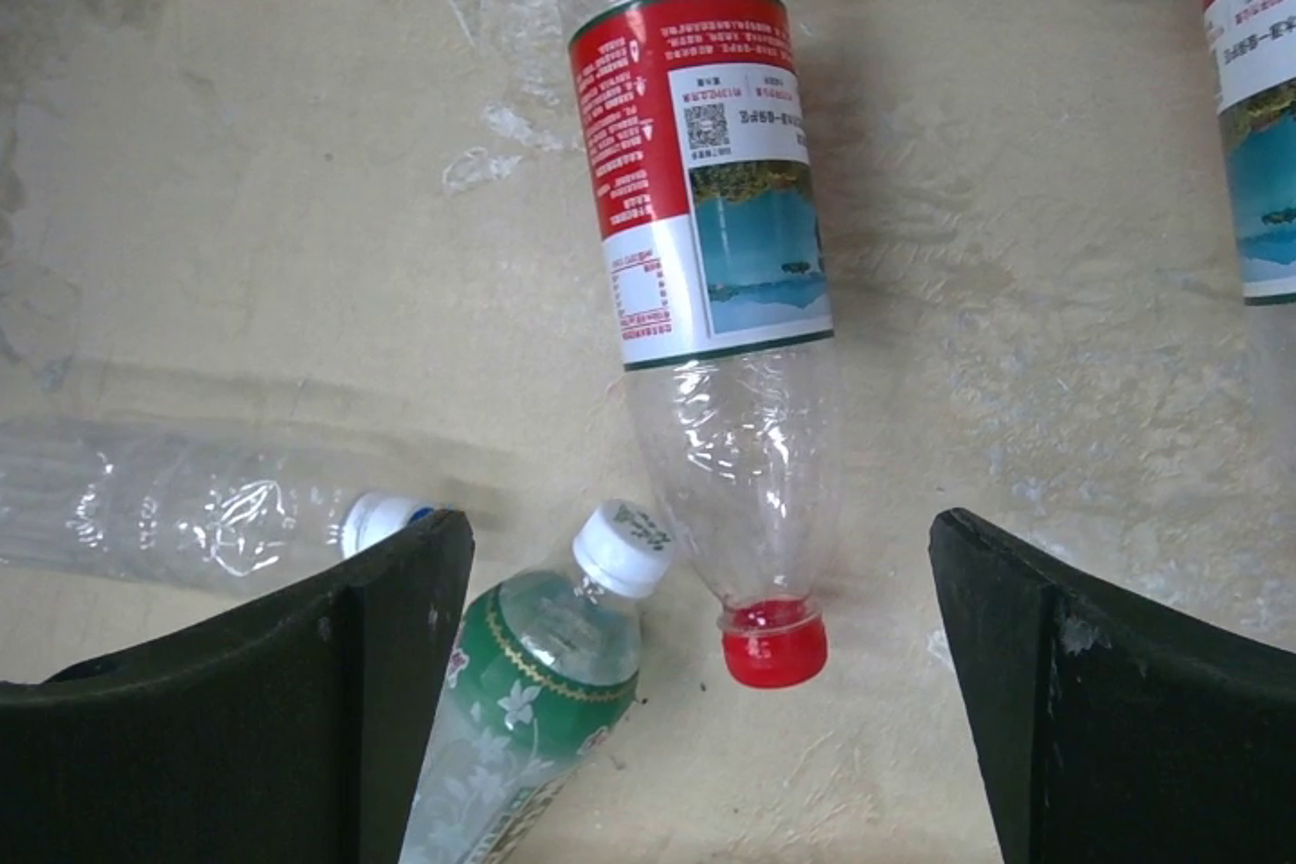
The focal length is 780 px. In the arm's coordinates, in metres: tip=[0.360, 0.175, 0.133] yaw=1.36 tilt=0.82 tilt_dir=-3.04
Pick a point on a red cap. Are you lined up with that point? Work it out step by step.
Red cap: pixel (774, 629)
Spot straight below the gripper: (782, 467)
Gap right in the image: about -0.002 m
Gap up in the image: about -0.048 m
Image right, in the arm's axes = (cos(yaw), sin(yaw)) = (cos(1.36), sin(1.36)) = (0.209, 0.978)
Image up, in the arm's axes = (-sin(yaw), cos(yaw)) = (-0.978, 0.209)
Move = gap right * image right + gap up * image up = -0.002 * (0.209, 0.978) + (-0.048) * (-0.978, 0.209) = (0.047, -0.012) m
Target = tip + move = (0.360, 0.175) + (0.047, -0.012) = (0.407, 0.163) m
Distance to move = sqrt(0.047^2 + (-0.012)^2) = 0.049 m
Lined up (within 0.02 m)? 0.049 >= 0.02, so no
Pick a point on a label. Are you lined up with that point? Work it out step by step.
Label: pixel (679, 63)
Spot straight below the gripper: (782, 467)
Gap right in the image: about -0.022 m
Gap up in the image: about 0.103 m
Image right, in the arm's axes = (cos(yaw), sin(yaw)) = (cos(1.36), sin(1.36)) = (0.209, 0.978)
Image up, in the arm's axes = (-sin(yaw), cos(yaw)) = (-0.978, 0.209)
Move = gap right * image right + gap up * image up = -0.022 * (0.209, 0.978) + 0.103 * (-0.978, 0.209) = (-0.105, 0.000) m
Target = tip + move = (0.360, 0.175) + (-0.105, 0.000) = (0.255, 0.175) m
Distance to move = sqrt((-0.105)^2 + 0.000^2) = 0.105 m
Lined up (within 0.02 m)? 0.105 >= 0.02, so no
